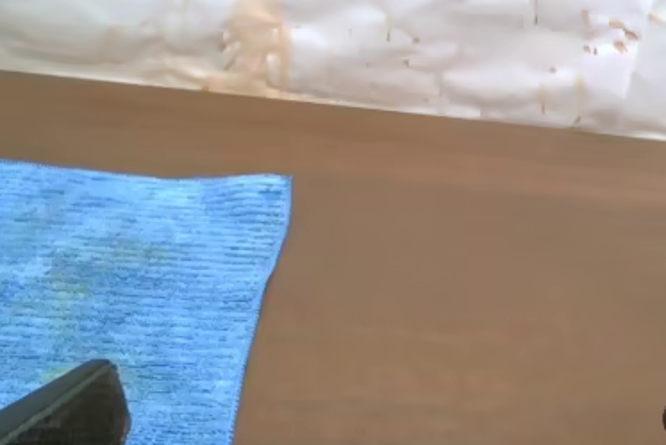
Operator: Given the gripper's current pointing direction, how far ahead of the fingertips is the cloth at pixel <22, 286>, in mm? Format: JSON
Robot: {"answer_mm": 190}
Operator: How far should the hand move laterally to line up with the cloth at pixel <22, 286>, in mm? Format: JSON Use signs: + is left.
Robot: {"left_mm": 225}
